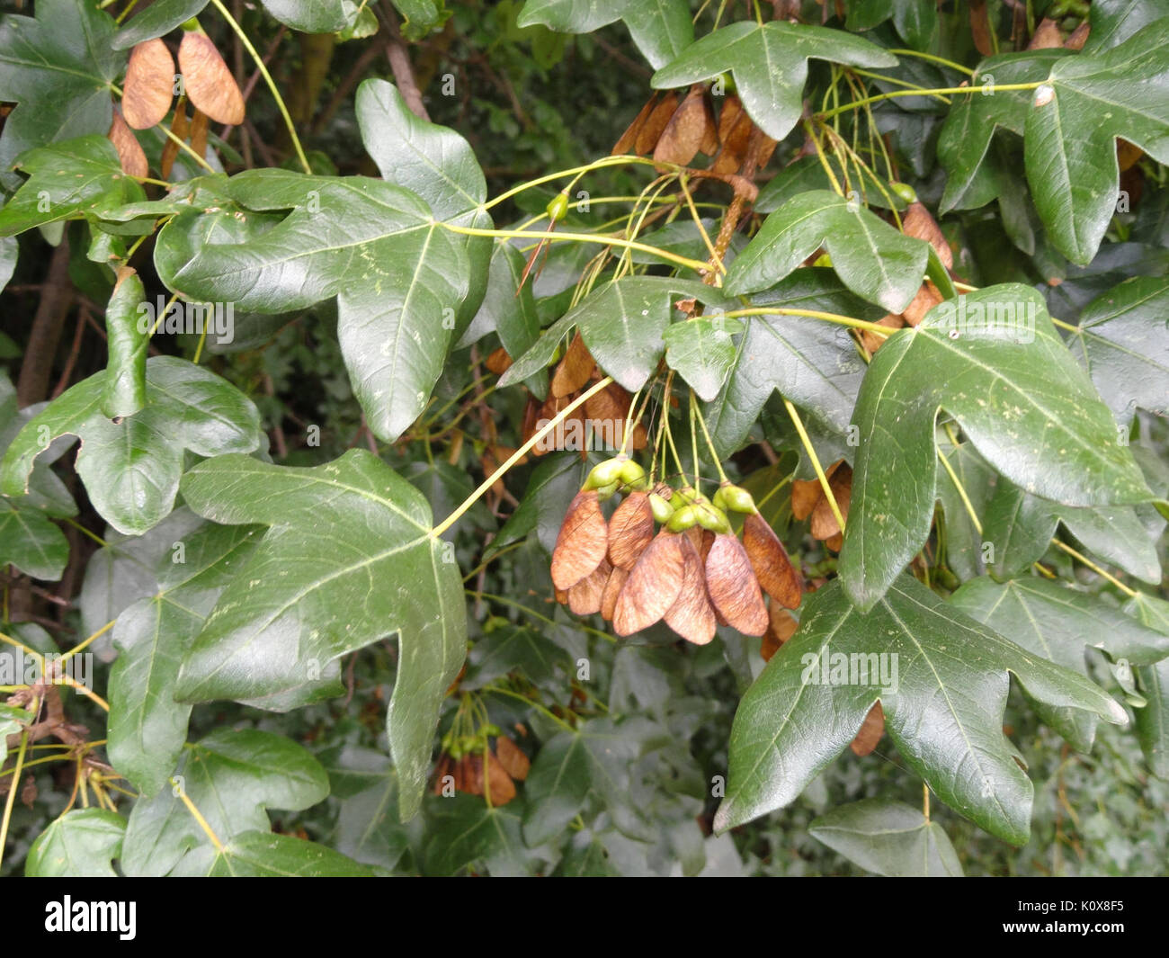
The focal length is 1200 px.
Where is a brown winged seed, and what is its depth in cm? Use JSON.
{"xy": [692, 600], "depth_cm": 20.6}
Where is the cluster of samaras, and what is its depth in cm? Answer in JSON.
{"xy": [669, 557], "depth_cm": 20.3}
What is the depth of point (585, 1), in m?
0.243
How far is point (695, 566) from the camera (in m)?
0.208
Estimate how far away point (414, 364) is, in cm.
20.6
